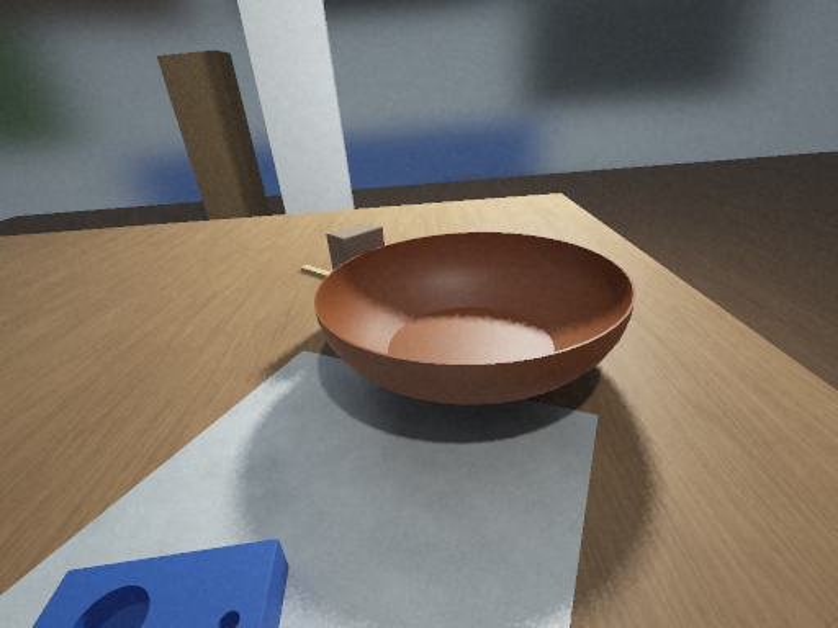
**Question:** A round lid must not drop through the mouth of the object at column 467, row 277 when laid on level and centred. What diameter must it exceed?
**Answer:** roughly 0.205 metres

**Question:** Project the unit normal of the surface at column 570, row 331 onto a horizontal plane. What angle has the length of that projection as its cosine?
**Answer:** roughly 58 deg

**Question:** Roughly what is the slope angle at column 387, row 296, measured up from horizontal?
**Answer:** roughly 42 deg

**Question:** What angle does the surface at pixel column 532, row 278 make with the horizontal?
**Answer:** roughly 47 deg

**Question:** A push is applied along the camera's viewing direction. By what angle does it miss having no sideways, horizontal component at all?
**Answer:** roughly 62 deg

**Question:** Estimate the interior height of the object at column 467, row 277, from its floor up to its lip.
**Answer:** roughly 0.054 metres

